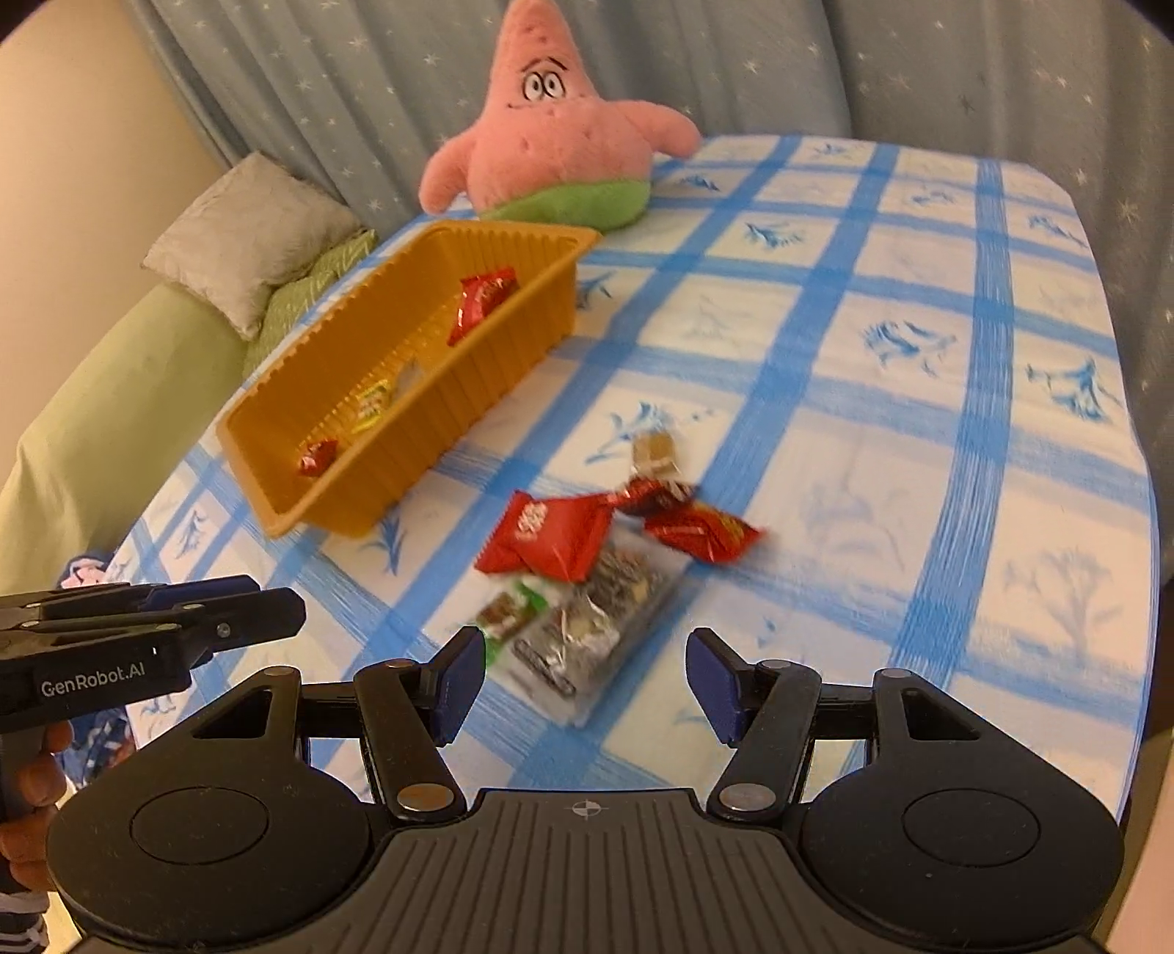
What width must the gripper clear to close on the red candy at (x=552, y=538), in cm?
3.6 cm
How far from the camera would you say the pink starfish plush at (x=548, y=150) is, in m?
0.366 m
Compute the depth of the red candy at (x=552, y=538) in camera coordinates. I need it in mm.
244 mm
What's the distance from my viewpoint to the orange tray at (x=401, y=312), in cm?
44.3 cm
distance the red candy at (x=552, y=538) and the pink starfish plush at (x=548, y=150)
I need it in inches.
12.6 in
